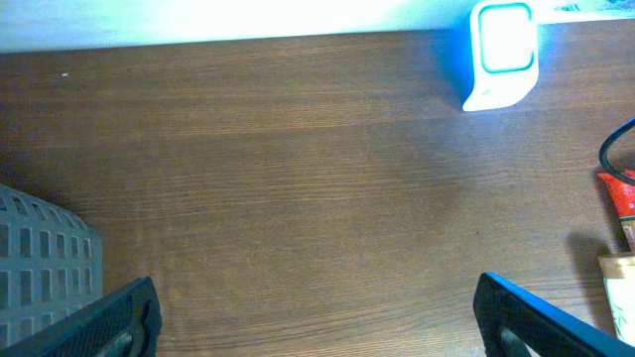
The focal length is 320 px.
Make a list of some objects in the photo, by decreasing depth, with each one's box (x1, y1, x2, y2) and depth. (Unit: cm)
white plastic device: [462, 0, 539, 111], 40.3 cm
gray plastic basket: [0, 184, 102, 348], 30.0 cm

